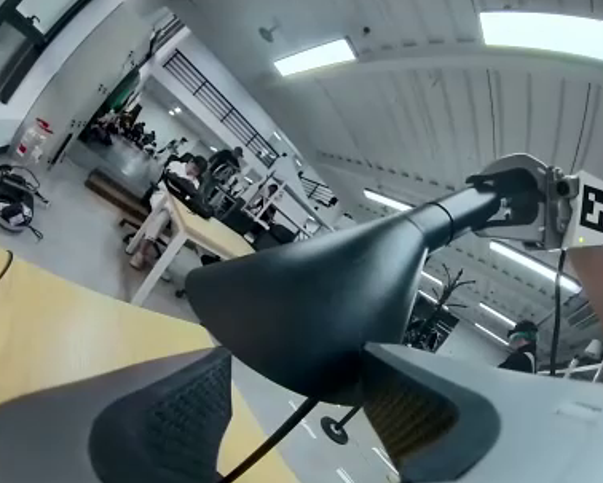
distance from camera to the point at (385, 113)? (in feet) Digits only. 8.3
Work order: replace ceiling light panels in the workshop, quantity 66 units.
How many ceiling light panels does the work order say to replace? The work order says to replace 66 units.
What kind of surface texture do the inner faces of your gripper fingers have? A bumpy, textured grip pattern
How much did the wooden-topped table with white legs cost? I can't tell what the table cost from a photo.
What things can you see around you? I can see a large black object between my gripper fingers, light wood tables, people sitting in the background, ceiling lights, a railing and a black cable.
depth check: the point at (323, 98) beyond the point at (271, 440)? yes
